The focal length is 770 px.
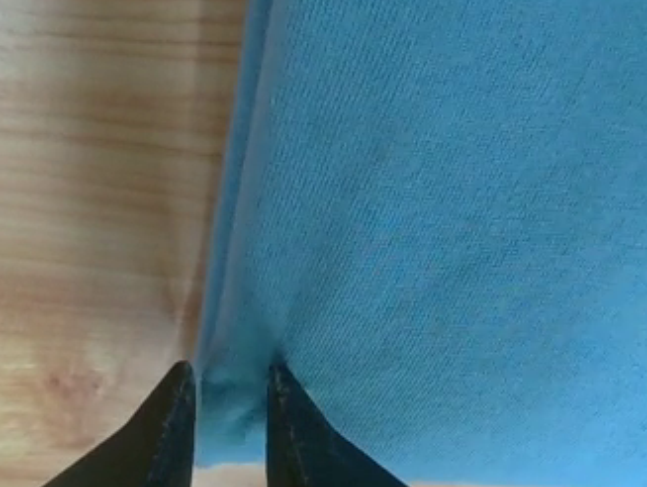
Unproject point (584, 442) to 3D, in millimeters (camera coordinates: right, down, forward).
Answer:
(56, 43, 172)

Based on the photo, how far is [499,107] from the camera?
0.13m

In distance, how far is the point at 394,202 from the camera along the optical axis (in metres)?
0.13

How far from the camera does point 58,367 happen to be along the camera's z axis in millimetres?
152

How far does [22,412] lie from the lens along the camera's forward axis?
15.7 centimetres

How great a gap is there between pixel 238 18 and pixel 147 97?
0.02 meters

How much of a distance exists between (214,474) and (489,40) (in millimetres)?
117

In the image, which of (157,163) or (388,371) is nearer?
(157,163)

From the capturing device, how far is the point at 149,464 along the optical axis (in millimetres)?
91

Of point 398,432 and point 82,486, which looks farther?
point 398,432

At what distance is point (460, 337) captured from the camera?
0.15 metres

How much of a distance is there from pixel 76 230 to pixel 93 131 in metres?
0.02

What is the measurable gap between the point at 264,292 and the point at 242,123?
1.21 inches

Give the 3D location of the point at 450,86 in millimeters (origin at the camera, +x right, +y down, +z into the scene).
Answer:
(19, -24, 123)

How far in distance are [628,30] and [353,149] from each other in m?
0.04

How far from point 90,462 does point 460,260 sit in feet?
0.25

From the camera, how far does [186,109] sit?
0.12m

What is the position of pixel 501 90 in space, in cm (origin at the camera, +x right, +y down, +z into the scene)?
(2.7, -2.4, 12.5)

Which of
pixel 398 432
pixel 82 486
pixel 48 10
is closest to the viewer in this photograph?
pixel 82 486

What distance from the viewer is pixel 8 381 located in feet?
0.49

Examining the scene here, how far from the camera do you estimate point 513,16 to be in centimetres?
11.8

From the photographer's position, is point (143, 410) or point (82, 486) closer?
point (82, 486)

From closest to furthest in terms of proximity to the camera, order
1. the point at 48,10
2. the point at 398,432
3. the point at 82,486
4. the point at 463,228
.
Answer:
1. the point at 82,486
2. the point at 48,10
3. the point at 463,228
4. the point at 398,432
